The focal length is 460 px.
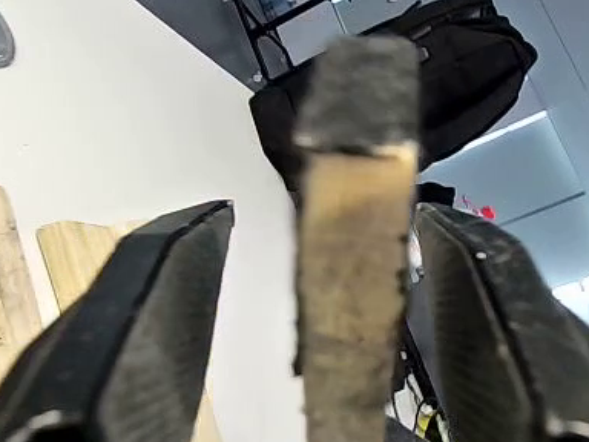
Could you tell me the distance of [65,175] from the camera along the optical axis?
0.306 m

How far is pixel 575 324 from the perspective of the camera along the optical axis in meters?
0.057

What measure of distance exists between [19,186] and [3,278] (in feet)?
0.258

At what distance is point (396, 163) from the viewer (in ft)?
0.224

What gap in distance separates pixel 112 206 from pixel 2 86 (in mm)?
97

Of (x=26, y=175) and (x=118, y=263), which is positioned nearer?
(x=118, y=263)

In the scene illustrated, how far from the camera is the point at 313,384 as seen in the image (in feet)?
0.290

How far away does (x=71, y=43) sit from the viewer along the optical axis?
363mm

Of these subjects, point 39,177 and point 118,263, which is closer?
point 118,263

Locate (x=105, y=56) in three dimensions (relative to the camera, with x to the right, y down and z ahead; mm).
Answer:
(-159, -140, 402)

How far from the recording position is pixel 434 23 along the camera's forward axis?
71.5cm

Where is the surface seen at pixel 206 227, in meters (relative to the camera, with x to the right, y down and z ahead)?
(-0.016, 0.001, 0.085)

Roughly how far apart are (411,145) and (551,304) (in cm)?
2.9

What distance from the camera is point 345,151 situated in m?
0.068

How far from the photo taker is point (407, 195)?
0.071 meters

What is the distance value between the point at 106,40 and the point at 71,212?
193mm

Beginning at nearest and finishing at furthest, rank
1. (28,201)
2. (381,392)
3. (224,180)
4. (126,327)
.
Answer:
(126,327) < (381,392) < (28,201) < (224,180)

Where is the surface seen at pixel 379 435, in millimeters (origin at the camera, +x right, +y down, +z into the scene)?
(17, 42, 94)

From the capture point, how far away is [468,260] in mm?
68

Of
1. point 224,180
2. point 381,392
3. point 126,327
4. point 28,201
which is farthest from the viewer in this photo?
point 224,180

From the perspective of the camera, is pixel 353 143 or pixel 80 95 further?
pixel 80 95

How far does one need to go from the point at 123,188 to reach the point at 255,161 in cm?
34.2

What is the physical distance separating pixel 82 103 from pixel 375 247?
1.093 feet
